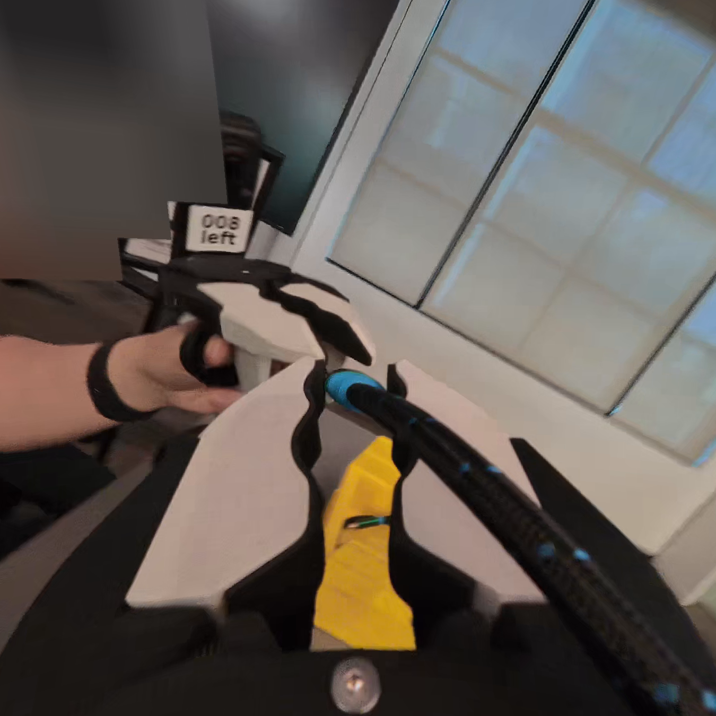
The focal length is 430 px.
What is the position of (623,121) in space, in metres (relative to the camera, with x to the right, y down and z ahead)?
(1.570, -1.374, 2.621)

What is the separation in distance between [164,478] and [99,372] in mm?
271

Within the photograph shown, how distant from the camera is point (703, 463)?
287.6cm

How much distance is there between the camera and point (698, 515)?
290.1 centimetres

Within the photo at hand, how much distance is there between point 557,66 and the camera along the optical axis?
260.7 cm

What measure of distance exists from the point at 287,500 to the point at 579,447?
3337 millimetres

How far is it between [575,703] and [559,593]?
0.015m

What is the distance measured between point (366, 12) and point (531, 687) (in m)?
1.580

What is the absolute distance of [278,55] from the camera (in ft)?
4.345

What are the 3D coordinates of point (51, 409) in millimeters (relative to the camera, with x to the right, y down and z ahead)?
(-238, 43, 332)

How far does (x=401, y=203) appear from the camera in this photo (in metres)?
2.853

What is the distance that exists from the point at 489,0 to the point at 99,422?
3192 mm

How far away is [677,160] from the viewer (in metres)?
2.623

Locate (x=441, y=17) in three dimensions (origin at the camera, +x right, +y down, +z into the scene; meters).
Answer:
(0.481, -1.937, 2.616)

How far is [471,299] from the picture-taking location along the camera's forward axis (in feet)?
9.572

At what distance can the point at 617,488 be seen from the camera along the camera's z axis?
297.1 centimetres

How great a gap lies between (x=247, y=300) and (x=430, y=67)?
9.946 feet

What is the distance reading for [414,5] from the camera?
8.423 feet
